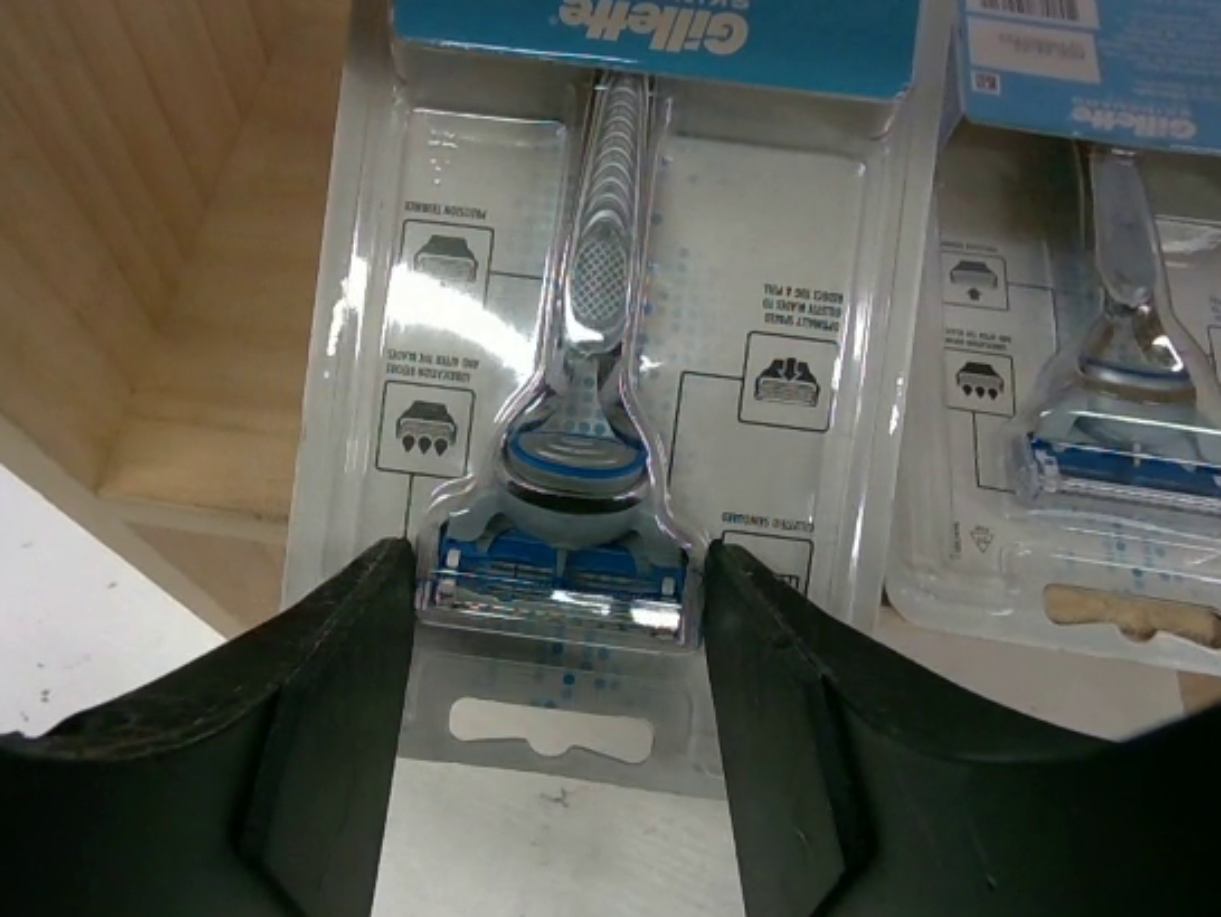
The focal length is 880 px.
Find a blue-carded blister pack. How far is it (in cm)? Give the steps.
Position in the image: (633, 162)
Endpoints: (320, 288), (906, 359)
Apparent span = sqrt((906 - 320)**2 + (359 - 288)**2) = 590 px
Physical span ~ 10.0 cm
Depth = focal length * physical span / apparent span = 880 * 10.0 / 590 = 14.9 cm
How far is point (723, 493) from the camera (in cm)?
14.9
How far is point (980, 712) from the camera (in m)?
0.075
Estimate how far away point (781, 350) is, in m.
0.148
